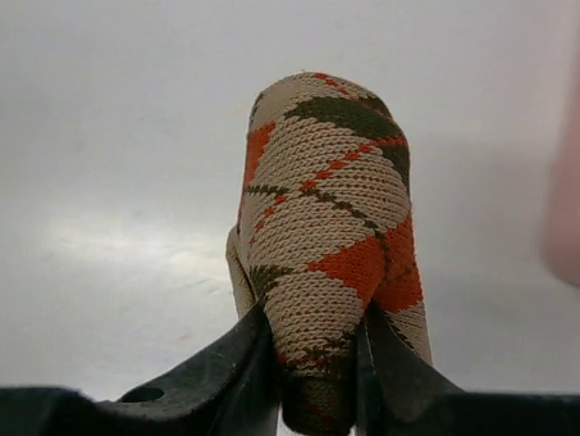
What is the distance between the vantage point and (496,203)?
31.4 cm

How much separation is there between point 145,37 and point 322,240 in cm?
30.8

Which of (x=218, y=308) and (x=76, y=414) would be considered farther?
(x=218, y=308)

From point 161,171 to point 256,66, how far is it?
0.317 ft

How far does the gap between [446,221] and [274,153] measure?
0.22 metres

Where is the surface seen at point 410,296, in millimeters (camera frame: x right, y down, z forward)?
(31, 20, 128)

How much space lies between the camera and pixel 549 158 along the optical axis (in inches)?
12.52

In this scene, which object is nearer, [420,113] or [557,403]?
[557,403]

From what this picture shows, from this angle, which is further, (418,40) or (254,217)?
(418,40)

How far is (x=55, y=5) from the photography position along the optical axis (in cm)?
38.1

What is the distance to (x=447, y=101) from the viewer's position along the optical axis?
334mm

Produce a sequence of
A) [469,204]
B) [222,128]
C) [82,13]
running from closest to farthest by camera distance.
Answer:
[469,204] < [222,128] < [82,13]

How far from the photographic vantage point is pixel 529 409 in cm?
3.1

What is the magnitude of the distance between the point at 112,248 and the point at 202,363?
26.1 centimetres

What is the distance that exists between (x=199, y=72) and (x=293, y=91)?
24.9cm

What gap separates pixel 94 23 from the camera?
37.4 cm

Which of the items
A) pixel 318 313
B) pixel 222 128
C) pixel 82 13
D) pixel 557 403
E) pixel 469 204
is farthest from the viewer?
pixel 82 13

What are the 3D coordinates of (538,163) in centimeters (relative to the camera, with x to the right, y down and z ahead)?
(16.3, -3.6, 31.8)

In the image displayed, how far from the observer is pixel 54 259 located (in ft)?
1.10

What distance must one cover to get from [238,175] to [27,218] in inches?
5.55

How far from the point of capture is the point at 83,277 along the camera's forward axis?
0.33m

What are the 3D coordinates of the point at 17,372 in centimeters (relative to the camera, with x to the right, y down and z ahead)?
(-16.8, 9.6, 32.1)

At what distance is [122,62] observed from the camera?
0.36m
